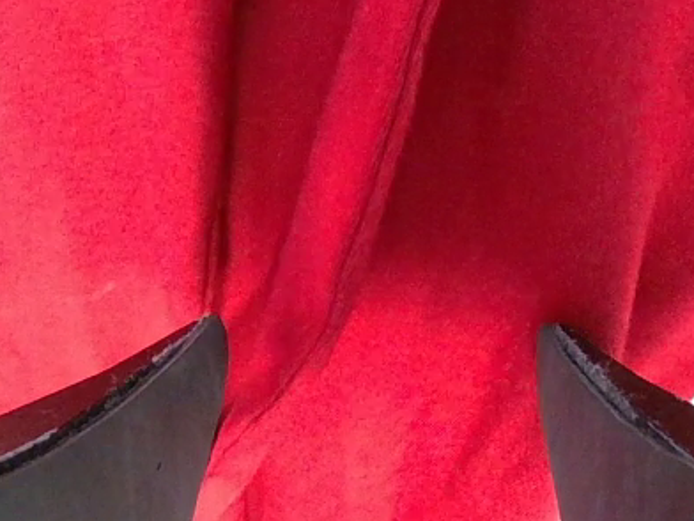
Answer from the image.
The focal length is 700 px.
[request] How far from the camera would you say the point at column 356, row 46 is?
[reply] Estimated at 12.6 cm.
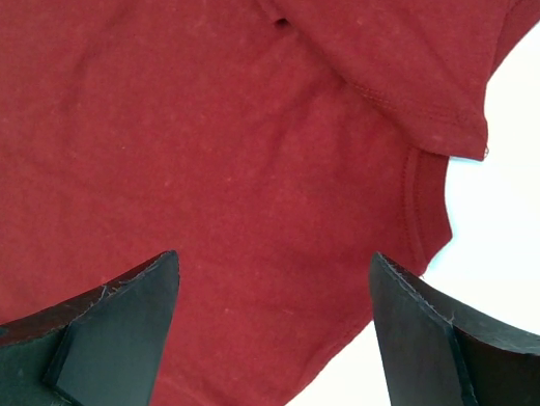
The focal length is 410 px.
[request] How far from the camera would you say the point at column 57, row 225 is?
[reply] Estimated at 26.8 cm.
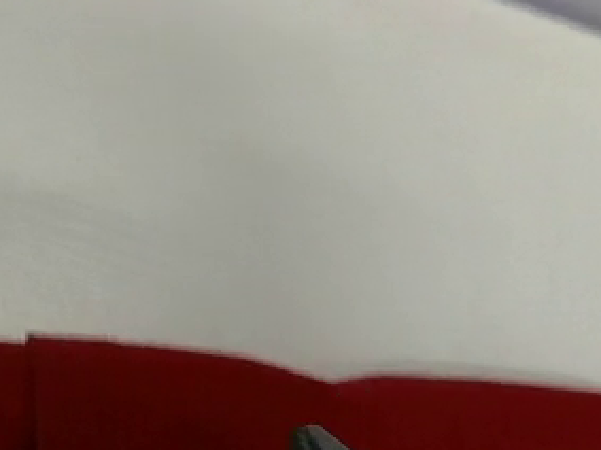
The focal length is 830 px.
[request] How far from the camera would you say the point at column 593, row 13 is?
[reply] Estimated at 29.6 cm.
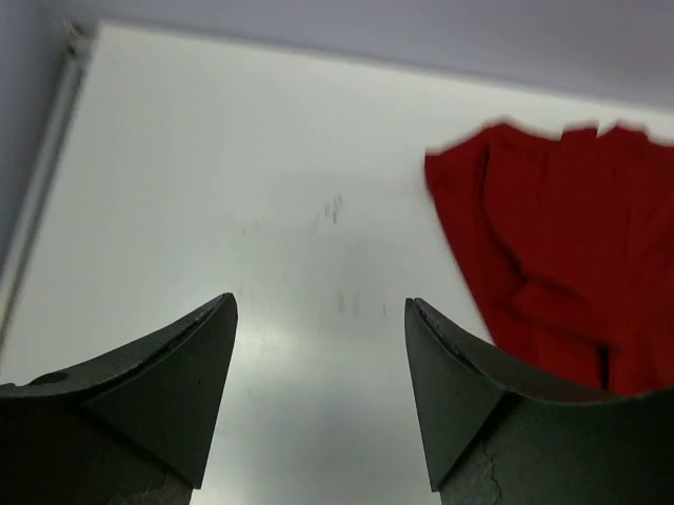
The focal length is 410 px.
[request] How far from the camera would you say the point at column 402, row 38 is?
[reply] Estimated at 40.1 cm.
